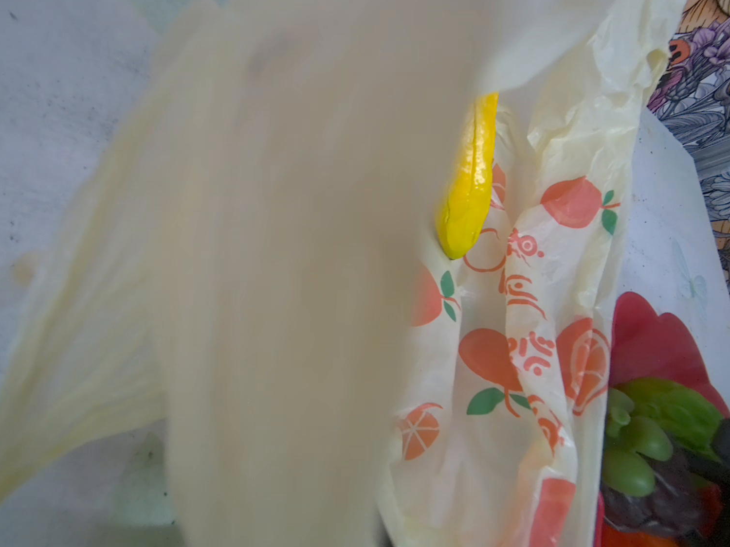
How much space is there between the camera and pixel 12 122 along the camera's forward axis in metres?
0.11

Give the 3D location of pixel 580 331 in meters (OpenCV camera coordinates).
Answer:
(0.122, 0.030, 0.200)

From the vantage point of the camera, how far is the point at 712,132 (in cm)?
65.0

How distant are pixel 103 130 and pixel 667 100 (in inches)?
31.71

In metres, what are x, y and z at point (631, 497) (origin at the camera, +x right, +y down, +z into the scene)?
(0.141, 0.111, 0.192)

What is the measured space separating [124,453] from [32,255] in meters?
0.07

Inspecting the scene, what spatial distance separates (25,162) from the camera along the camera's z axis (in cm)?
11.1

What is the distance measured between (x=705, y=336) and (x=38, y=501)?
0.68 metres

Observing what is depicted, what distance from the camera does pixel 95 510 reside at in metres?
0.11

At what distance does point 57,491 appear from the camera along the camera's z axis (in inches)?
4.02

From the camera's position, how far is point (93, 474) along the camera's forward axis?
0.354 feet

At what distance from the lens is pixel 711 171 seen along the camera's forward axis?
69.4 centimetres

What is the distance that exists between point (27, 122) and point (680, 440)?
0.36m

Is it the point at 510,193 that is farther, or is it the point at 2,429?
the point at 510,193

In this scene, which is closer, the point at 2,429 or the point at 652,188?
the point at 2,429

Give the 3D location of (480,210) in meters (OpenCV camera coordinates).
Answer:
(0.065, -0.034, 0.194)

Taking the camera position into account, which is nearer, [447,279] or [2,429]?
[2,429]

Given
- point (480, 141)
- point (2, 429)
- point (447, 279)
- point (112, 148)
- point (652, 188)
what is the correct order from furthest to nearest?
point (652, 188), point (447, 279), point (480, 141), point (112, 148), point (2, 429)

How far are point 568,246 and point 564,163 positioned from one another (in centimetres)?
5.8

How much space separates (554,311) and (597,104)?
0.441ft

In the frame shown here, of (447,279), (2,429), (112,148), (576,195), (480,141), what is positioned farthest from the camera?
(576,195)

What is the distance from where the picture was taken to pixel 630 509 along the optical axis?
19.3cm

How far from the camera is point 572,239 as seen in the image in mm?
224
